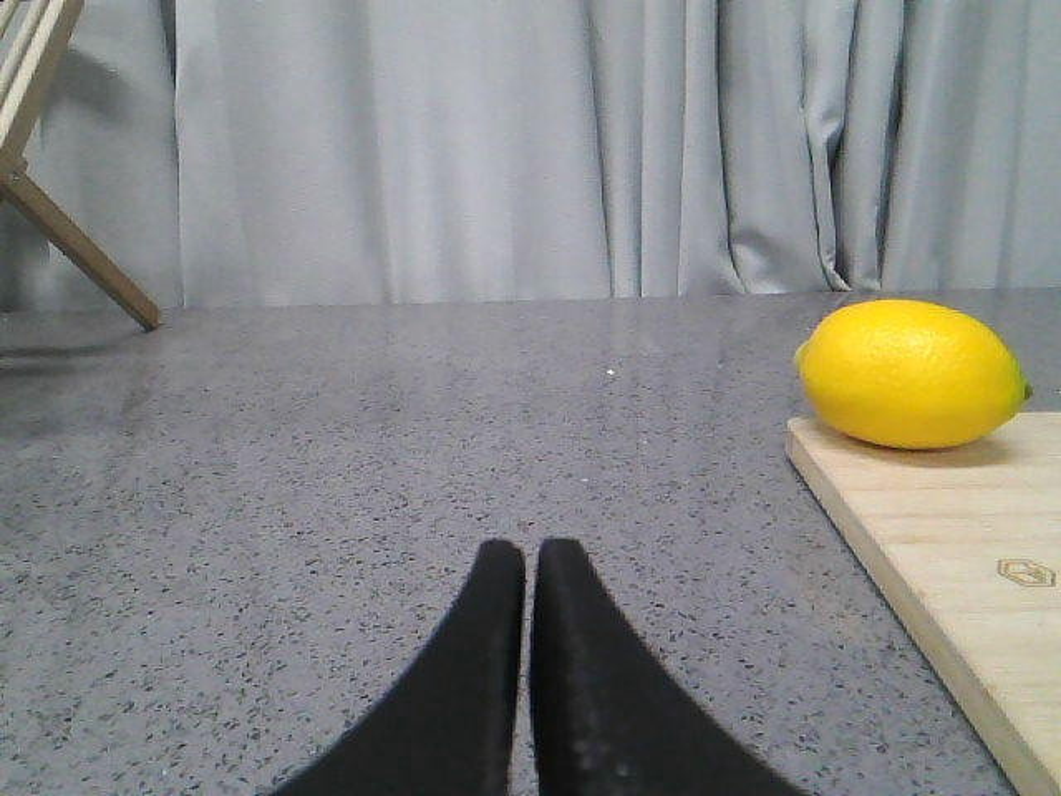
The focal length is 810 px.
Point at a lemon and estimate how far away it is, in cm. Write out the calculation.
Position in the image: (897, 372)
Edge pixels: (912, 300), (912, 448)
Span in the image = 448 − 300 = 148 px
Actual span ≈ 6.3 cm
Depth = focal length × actual span / span in the image = 810 × 6.3 / 148 = 34.5 cm
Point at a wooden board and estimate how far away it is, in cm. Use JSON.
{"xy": [952, 529], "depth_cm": 29.6}
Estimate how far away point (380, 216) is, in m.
0.708
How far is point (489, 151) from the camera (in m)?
0.685
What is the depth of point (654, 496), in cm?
36.5
